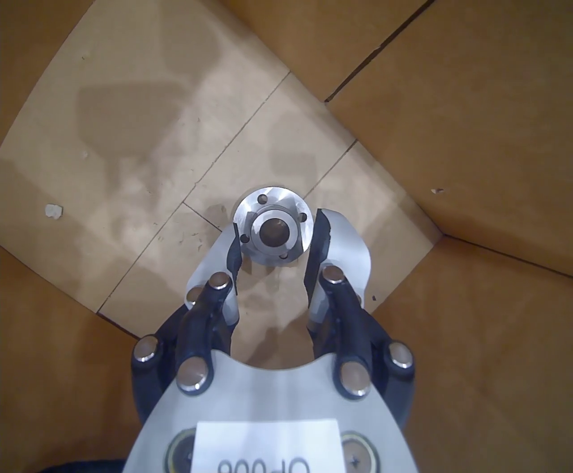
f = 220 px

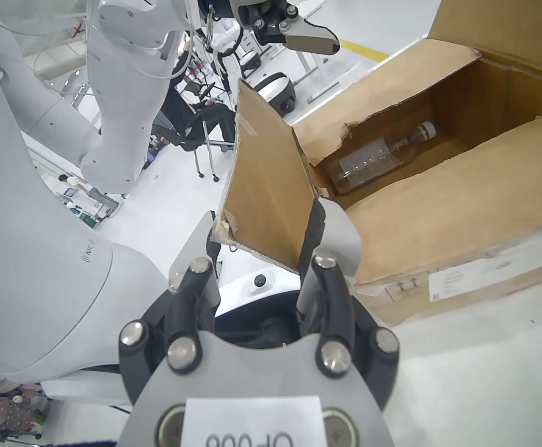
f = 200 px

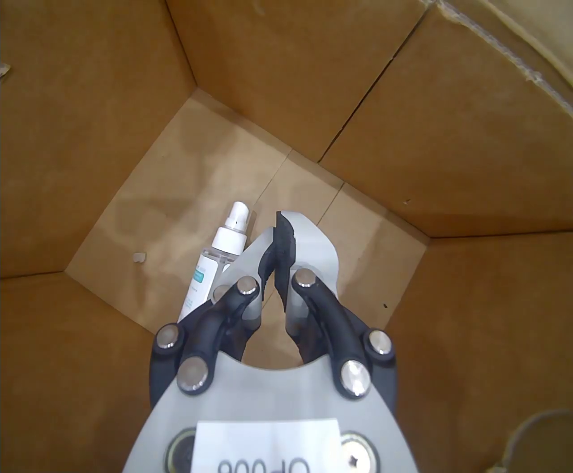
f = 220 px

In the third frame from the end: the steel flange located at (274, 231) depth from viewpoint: 5.5 in.
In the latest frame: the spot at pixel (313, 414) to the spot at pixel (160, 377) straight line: 1.8 in.
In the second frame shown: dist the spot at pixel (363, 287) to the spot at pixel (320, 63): 96.7 in.
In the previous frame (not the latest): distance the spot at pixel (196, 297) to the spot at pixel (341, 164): 14.7 in.
